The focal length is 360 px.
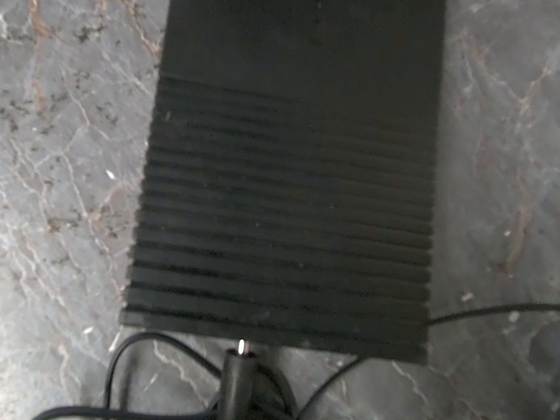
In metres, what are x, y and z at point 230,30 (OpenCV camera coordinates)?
(-0.013, -0.042, 0.093)

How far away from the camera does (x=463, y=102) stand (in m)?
0.126

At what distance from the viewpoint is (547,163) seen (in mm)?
129

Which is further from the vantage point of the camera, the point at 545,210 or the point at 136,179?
the point at 545,210

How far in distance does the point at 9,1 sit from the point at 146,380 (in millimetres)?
109

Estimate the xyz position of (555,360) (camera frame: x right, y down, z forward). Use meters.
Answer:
(0.083, 0.044, 0.120)

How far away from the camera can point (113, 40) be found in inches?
4.06

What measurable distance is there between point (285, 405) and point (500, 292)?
0.073 metres

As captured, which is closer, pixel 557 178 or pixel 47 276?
pixel 47 276

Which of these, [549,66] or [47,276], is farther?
[549,66]

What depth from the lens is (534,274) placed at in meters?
0.122

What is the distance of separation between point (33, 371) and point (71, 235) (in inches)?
1.37

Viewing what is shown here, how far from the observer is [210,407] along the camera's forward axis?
93mm

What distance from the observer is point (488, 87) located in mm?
128

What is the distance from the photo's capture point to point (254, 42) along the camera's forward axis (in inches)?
3.73

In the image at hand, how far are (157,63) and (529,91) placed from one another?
0.392 feet

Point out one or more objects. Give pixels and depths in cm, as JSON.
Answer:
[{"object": "plug", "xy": [237, 382], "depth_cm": 7.9}]

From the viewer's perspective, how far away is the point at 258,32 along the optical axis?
0.096m
